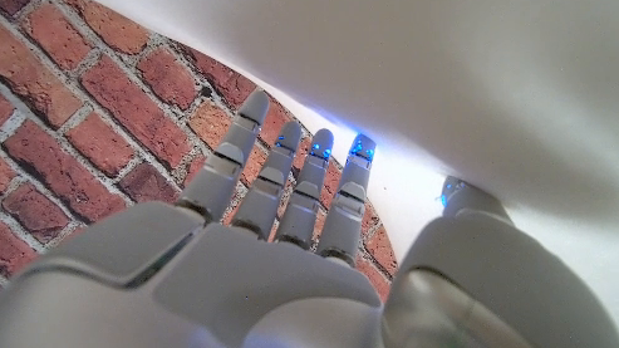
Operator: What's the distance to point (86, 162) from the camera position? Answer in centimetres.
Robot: 42.7 centimetres
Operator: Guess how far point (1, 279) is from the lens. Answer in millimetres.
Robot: 425 millimetres
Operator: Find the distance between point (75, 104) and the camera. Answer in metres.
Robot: 0.418 metres
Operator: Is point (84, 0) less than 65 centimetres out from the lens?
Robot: yes
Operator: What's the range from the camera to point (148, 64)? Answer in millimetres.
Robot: 430 millimetres
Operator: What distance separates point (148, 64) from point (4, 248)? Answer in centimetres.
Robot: 33.0 centimetres
